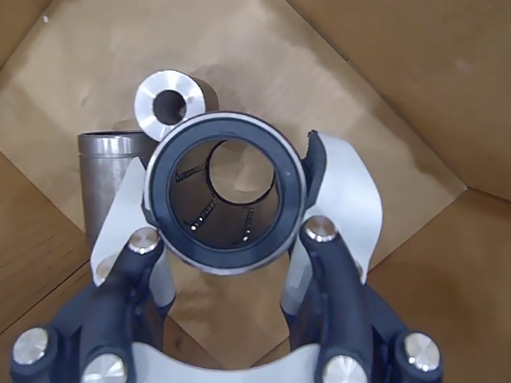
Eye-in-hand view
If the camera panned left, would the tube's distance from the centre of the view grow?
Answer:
no
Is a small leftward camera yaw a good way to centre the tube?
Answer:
yes
